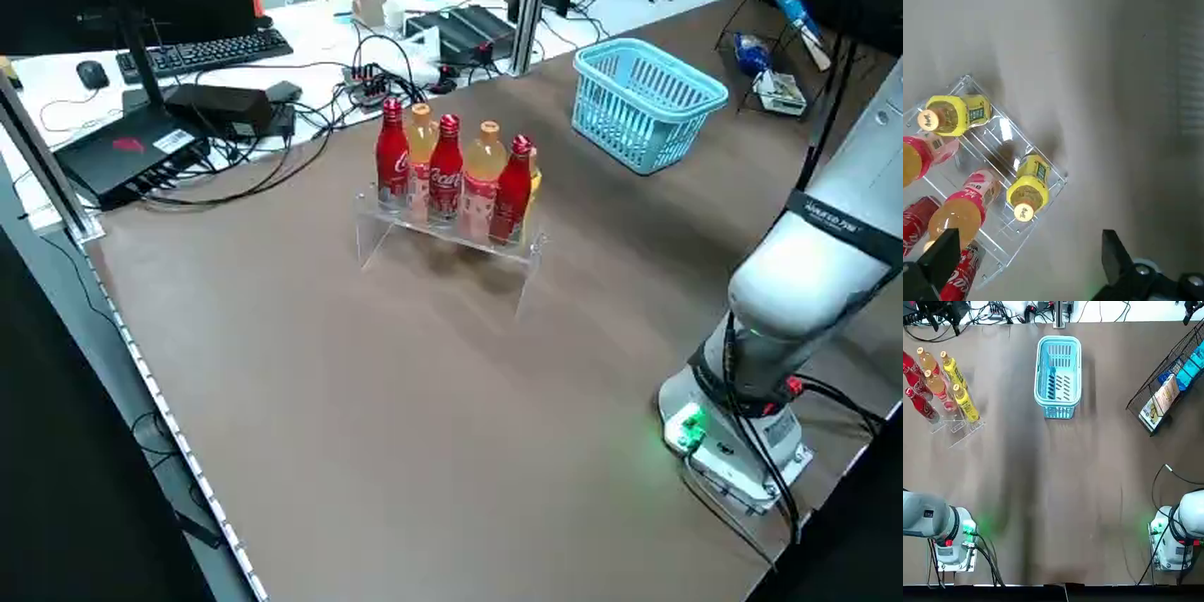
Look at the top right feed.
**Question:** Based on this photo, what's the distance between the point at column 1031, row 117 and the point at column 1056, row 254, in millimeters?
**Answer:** about 351 millimeters

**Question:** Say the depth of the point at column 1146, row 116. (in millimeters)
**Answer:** about 530 millimeters

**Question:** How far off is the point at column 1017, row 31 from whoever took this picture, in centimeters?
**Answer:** about 49.0 centimeters

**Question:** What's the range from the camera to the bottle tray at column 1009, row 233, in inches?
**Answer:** about 23.4 inches

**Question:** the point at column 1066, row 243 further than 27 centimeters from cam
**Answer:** yes

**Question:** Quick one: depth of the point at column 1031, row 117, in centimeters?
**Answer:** about 53.0 centimeters

